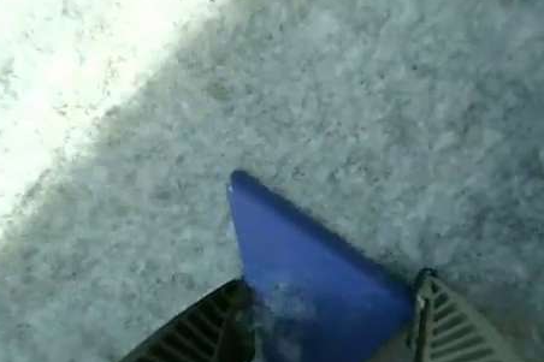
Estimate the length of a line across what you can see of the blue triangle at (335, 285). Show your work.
Physical size ≈ 3.1 cm
Edges: (252, 305), (393, 272)
Apparent size = √((393 - 252)² + (305 - 272)²) = 145 px
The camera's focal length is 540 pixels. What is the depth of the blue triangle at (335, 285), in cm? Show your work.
Distance from the camera = focal length × physical size / apparent size = 540 × 3.1 / 145 = 11.5 cm
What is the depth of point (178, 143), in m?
0.107
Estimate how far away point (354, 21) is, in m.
0.097
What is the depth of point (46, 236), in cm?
11.5
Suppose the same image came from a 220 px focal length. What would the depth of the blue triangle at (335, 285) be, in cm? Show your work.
Distance from the camera = focal length × physical size / apparent size = 220 × 3.1 / 145 = 4.7 cm
